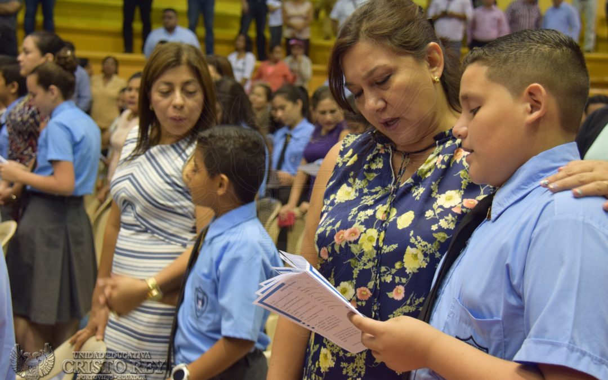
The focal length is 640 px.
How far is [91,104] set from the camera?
628cm

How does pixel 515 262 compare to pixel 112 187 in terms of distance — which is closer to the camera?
pixel 515 262

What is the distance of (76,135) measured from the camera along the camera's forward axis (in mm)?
2619

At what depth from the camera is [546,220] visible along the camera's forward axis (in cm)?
76

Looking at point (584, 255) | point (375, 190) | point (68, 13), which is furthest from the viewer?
point (68, 13)

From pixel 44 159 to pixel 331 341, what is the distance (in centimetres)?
198

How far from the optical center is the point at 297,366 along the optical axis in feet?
3.87

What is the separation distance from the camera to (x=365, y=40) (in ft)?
3.40

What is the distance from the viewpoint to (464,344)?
31.7 inches

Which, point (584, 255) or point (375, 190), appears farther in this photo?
point (375, 190)

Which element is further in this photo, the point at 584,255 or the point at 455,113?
the point at 455,113

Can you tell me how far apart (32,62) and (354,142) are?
2.42 metres

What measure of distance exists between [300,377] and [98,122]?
18.5 feet

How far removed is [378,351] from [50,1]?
23.2 ft

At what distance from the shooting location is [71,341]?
73.2 inches

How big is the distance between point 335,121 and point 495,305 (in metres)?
0.76

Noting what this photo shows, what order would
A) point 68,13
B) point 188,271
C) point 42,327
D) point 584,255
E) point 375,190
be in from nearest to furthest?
1. point 584,255
2. point 375,190
3. point 188,271
4. point 42,327
5. point 68,13

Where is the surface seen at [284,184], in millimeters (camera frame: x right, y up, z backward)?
(-34, 10, -1084)

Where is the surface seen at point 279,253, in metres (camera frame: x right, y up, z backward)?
(-0.04, -0.11, -1.06)

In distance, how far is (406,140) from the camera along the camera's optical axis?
1.05 metres

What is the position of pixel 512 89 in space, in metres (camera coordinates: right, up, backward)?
(0.27, 0.13, -0.83)

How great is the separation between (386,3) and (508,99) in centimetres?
32

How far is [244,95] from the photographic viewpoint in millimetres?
1767
